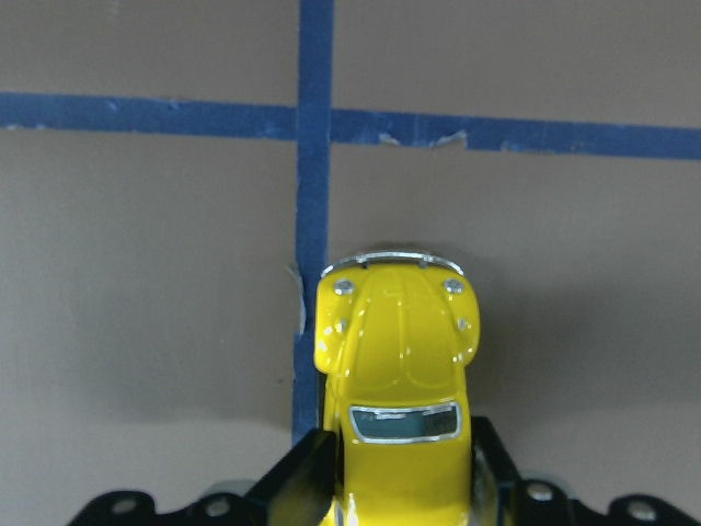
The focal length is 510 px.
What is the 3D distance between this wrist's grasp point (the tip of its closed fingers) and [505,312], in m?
0.056

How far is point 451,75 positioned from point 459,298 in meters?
0.067

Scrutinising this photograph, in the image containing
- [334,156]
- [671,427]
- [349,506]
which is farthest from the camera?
[671,427]

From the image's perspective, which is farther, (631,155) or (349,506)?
(631,155)

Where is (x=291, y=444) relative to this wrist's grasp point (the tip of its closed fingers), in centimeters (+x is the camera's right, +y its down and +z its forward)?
(-3.3, 0.1, 0.5)

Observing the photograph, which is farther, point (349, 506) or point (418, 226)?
point (418, 226)

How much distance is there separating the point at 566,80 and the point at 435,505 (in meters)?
0.127

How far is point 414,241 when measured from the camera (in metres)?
0.158

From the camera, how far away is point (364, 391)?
0.129 metres

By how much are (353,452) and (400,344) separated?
0.095ft

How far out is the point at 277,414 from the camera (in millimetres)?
164

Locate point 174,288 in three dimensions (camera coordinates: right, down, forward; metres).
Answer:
(-0.055, 0.008, 0.155)

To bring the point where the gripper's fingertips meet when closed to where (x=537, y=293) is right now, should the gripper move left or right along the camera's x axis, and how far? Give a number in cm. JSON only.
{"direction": "right", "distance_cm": 4.7}

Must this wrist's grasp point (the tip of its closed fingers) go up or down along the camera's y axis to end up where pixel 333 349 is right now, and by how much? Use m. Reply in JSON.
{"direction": "up", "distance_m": 0.035}

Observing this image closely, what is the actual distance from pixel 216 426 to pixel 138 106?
0.331 ft

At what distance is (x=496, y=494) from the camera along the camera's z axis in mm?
108

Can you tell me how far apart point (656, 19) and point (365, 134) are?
9.6 cm

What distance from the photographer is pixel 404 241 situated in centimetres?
15.8

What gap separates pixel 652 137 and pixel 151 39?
0.154 metres

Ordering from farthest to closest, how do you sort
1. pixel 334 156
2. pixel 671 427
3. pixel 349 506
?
pixel 671 427 → pixel 334 156 → pixel 349 506

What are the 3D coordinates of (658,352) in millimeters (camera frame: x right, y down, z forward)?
(103, 31, 172)

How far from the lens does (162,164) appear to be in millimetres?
149

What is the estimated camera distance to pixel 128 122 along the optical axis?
5.75 inches

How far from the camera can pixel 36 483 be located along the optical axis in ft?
0.530

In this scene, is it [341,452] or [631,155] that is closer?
[341,452]

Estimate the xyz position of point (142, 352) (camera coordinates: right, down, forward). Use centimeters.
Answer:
(-6.6, 2.8, 15.7)

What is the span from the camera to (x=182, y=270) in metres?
0.154
